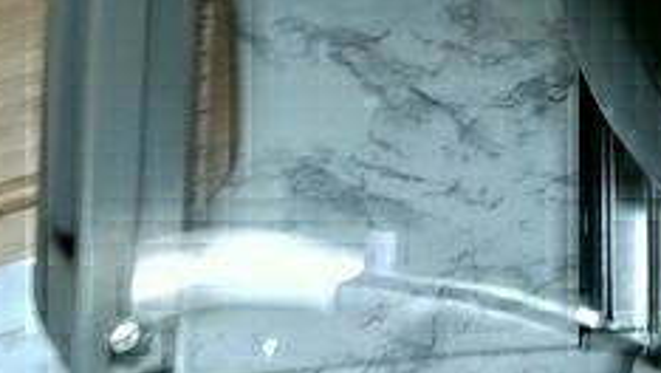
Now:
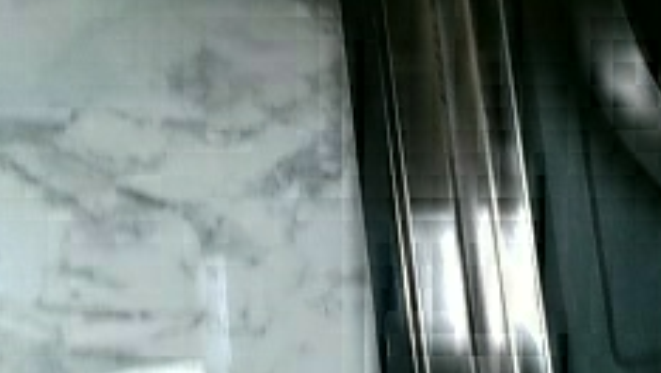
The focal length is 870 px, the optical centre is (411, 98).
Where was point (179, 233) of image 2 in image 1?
[445, 125]
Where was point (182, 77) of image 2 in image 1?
[459, 13]
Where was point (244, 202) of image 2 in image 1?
[492, 110]
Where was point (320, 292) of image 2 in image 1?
[538, 185]
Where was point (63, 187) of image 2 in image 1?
[375, 81]
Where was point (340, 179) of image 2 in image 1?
[563, 103]
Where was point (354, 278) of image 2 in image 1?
[565, 179]
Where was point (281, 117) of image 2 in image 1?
[524, 51]
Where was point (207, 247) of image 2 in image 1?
[463, 138]
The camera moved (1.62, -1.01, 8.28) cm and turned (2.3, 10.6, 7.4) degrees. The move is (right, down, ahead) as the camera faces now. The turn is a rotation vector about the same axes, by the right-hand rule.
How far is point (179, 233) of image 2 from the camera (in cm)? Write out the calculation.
Match in image 1: (445, 125)
Lens distortion: small
Without the rotation = (445, 125) rotated by (-2.3, -10.6, -7.4) degrees = (289, 166)
Parallax in x = 289 - 179 = 110 px
Pixels from centre = 289 - 411 = -122 px
Depth = (focal length × move right - pixels from centre × move ahead) / parallax = (870 × 1.62 - (-122) × 8.28) / 110 = (1409.4 - (-1010.16)) / 110 = 2419.56 / 110 = 22.0 cm
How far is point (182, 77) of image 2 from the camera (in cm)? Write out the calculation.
Match in image 1: (459, 13)
Lens distortion: small
Without the rotation = (459, 13) rotated by (-2.3, -10.6, -7.4) degrees = (289, 53)
Parallax in x = 289 - 182 = 107 px
Pixels from centre = 289 - 411 = -122 px
Depth = (focal length × move right - pixels from centre × move ahead) / parallax = (870 × 1.62 - (-122) × 8.28) / 107 = (1409.4 - (-1010.16)) / 107 = 2419.56 / 107 = 22.6 cm
